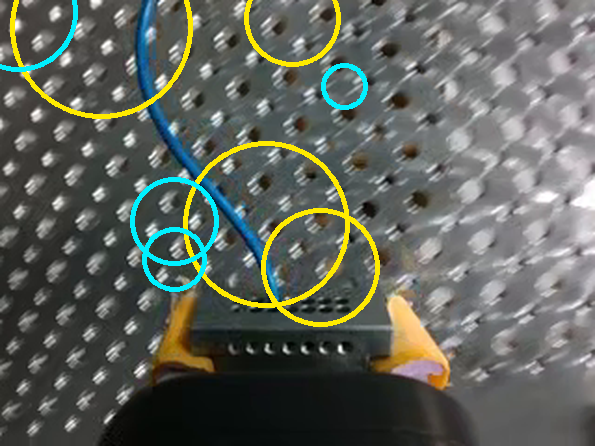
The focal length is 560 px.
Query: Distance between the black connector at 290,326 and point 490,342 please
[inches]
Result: 5.3 in
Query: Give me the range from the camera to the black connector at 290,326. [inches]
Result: 4.2 in
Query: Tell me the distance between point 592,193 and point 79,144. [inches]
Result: 8.1 in
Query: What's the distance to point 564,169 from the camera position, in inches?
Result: 8.2 in
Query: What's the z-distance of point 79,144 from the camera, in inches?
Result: 9.5 in
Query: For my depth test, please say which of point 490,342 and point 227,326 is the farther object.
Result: Point 490,342
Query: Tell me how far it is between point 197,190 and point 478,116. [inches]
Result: 4.5 in
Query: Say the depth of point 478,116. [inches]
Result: 8.4 in
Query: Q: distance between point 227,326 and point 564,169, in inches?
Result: 6.1 in
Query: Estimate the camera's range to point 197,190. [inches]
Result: 9.2 in
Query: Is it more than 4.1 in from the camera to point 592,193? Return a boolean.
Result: True
